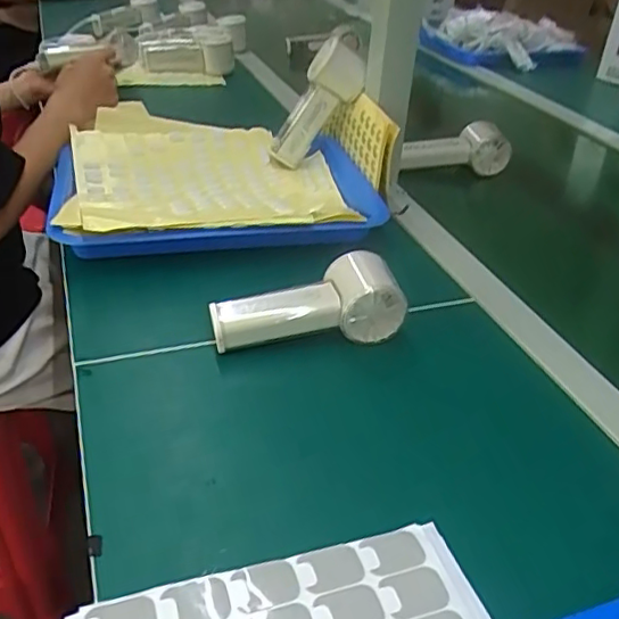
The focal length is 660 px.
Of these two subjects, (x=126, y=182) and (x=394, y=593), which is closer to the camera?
(x=394, y=593)

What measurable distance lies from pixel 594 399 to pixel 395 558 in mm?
695

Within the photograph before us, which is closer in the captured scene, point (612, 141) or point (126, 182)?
point (126, 182)

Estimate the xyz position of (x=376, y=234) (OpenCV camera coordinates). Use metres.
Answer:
(0.067, -0.075, 0.667)

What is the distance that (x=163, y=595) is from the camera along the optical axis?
34.5cm

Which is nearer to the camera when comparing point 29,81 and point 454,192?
point 454,192

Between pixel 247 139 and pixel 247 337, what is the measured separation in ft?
1.234

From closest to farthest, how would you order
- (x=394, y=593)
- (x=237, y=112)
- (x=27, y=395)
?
(x=394, y=593)
(x=27, y=395)
(x=237, y=112)

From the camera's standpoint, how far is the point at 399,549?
0.371m

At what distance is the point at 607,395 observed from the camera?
3.147 ft

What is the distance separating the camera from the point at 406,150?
819mm

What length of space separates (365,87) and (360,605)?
1.879ft

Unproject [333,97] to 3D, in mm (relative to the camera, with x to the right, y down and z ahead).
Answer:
(29, -249, 773)

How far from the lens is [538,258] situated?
47.31 inches

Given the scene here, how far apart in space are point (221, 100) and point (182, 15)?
0.260 meters

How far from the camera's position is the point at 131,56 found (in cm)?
105.3

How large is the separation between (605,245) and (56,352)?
914mm

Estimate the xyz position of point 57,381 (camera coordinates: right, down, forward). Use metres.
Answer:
(-0.342, 0.098, 0.894)

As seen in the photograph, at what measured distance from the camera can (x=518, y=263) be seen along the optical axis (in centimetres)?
120.9

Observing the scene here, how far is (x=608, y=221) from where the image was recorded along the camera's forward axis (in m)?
1.118

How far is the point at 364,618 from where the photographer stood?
1.105 ft

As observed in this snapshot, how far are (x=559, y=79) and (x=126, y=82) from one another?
86.1cm

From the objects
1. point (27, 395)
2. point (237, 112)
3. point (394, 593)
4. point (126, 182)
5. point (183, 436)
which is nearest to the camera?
point (394, 593)
